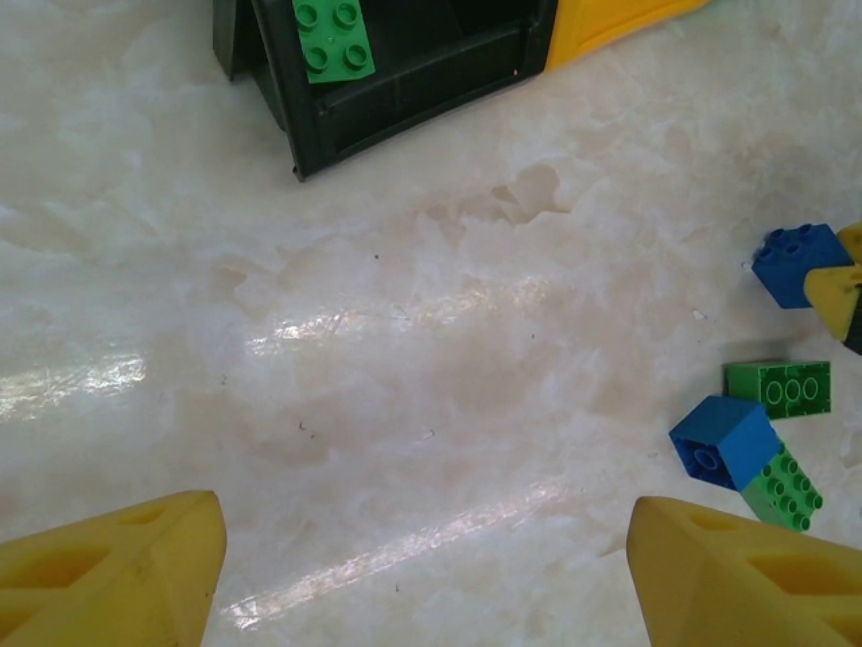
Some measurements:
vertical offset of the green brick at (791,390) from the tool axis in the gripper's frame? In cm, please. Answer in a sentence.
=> In the gripper's own frame, the vertical correction needed to align with the green brick at (791,390) is 10 cm down.
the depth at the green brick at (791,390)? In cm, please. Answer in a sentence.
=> Seen from the camera, the green brick at (791,390) lies at a depth of 31 cm.
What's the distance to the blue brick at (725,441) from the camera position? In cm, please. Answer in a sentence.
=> From the viewpoint of this photo, the blue brick at (725,441) is 27 cm away.
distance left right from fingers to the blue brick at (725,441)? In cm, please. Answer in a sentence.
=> The lateral move that lines the hand up with the blue brick at (725,441) is 15 cm right.
